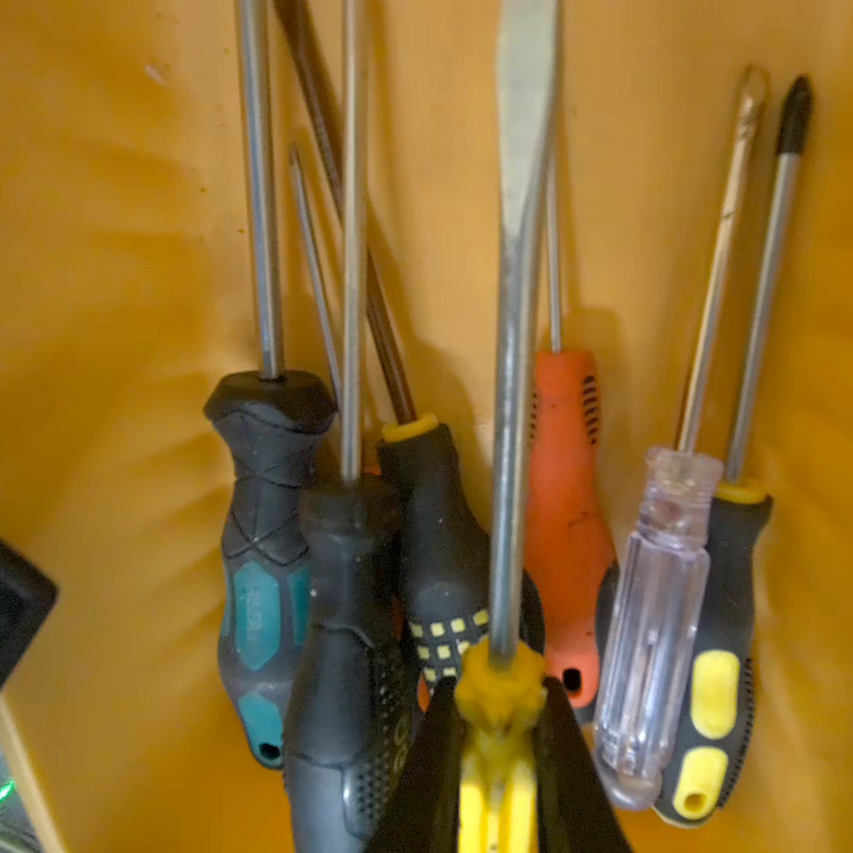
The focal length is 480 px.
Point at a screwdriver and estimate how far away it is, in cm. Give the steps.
Position in the image: (269, 406)
Endpoints: (221, 379), (326, 389)
Size in pixels = √((326 - 221)² + (389 - 379)²) = 105 px
True size ≈ 2.4 cm
Depth = focal length × true size / size in pixels = 480 × 2.4 / 105 = 11.0 cm
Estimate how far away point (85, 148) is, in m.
0.094
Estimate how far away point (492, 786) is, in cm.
7.6
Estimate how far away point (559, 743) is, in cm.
7.5
